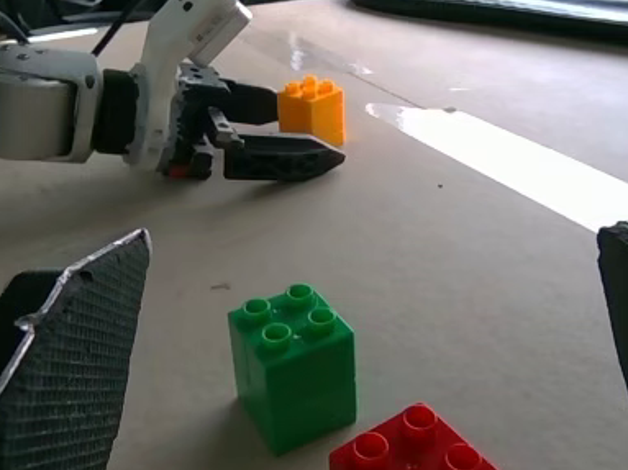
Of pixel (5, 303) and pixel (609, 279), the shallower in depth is pixel (5, 303).
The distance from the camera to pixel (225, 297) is two hundred eighty-one millimetres.
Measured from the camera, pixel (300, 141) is three hundred sixty-nine millimetres away.
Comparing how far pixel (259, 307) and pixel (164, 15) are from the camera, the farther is pixel (164, 15).
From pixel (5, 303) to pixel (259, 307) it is one hundred forty-five millimetres.
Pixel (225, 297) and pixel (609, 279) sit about two hundred two millimetres from each other.
